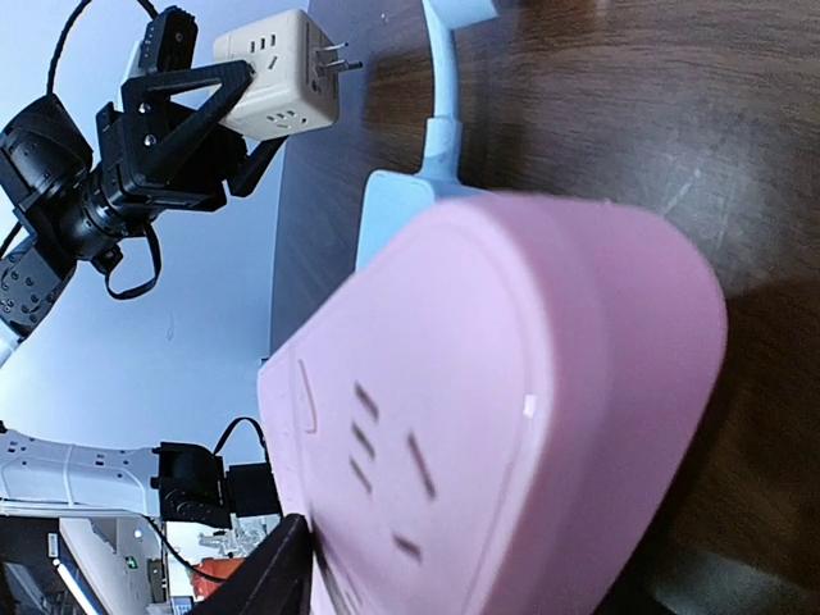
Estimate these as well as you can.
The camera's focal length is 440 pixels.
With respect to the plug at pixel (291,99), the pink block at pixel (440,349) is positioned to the right in the frame.
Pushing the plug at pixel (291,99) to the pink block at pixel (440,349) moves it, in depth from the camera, closer
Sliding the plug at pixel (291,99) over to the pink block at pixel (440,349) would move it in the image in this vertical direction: down.
